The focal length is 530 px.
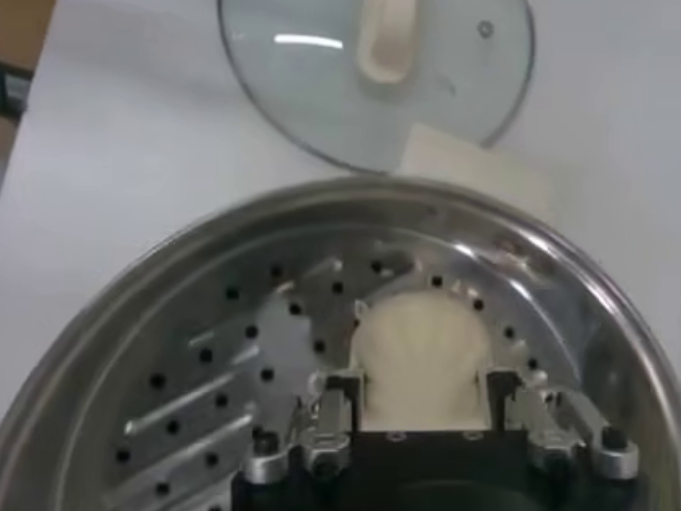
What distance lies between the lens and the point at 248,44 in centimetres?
44.9

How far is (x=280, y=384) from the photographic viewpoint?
27.0 centimetres

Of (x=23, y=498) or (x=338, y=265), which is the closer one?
(x=23, y=498)

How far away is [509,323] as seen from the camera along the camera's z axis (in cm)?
28.0

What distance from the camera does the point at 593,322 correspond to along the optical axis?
0.803 ft

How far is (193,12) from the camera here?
45.0 centimetres

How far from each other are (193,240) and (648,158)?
1.440 ft

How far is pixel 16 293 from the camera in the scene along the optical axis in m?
0.41

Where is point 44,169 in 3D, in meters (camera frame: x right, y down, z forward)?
(-0.219, -0.064, 0.422)

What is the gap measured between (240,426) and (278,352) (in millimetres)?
39

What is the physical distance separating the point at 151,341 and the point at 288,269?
0.07 m

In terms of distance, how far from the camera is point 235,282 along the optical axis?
0.897 feet

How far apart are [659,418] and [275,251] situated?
199mm

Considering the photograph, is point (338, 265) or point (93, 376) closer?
point (93, 376)

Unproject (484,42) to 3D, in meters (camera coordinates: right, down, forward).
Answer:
(0.130, -0.192, 0.469)

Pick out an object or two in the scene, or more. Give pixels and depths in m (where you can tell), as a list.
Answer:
- perforated tray [187, 420]: 0.263 m
- steamed baozi [421, 362]

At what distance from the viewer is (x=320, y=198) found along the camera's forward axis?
0.22 meters

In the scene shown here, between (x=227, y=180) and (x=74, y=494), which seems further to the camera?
(x=227, y=180)
